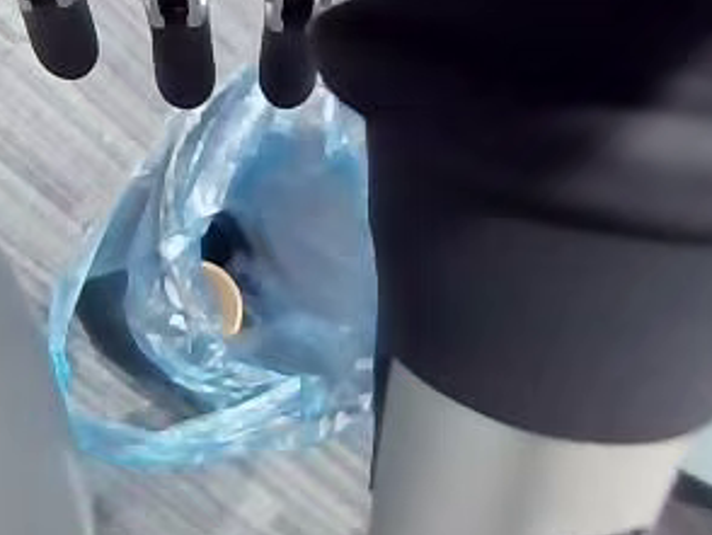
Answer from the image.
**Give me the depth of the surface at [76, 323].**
605 mm

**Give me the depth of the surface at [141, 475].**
631 mm

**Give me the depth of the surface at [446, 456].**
66 mm

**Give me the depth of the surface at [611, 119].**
50 mm

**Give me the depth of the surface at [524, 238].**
55 mm

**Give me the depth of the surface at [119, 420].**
615 mm

